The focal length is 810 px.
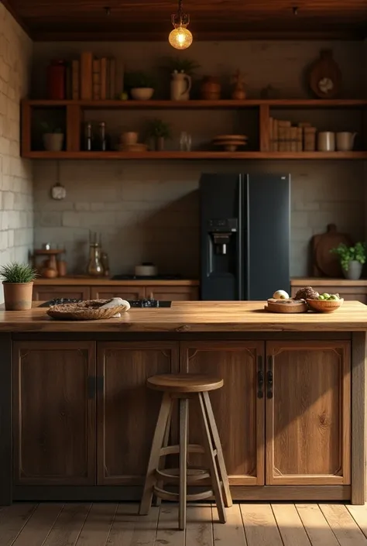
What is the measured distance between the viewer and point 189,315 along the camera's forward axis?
4.16m

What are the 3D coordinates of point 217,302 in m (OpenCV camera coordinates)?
(0.20, 0.17, 4.83)

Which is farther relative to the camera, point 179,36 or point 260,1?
point 260,1

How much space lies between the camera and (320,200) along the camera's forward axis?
22.8ft

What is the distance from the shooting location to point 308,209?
6961 mm

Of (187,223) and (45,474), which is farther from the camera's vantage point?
(187,223)

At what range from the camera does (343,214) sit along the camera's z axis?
6.96 meters

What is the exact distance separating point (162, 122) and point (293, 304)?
3.02 meters

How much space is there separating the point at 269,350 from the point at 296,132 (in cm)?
309

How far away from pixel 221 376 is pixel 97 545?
1.02 meters

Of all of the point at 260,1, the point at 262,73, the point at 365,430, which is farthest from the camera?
the point at 262,73

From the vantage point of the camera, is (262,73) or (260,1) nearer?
(260,1)

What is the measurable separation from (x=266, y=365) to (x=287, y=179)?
8.41 ft

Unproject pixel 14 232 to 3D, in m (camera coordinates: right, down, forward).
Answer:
(-1.31, -0.31, 6.29)

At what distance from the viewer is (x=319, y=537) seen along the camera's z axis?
3.57m

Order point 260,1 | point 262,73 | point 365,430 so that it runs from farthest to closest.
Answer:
point 262,73 > point 260,1 > point 365,430

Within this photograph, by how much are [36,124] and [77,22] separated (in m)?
0.96

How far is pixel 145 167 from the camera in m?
6.95

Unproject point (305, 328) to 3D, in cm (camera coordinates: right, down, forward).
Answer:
(58, 27, 388)

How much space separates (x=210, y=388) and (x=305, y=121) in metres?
3.76

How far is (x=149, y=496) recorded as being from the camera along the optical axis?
386 centimetres

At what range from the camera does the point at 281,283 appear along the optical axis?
6.32 m

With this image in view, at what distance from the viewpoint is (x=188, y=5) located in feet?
19.4
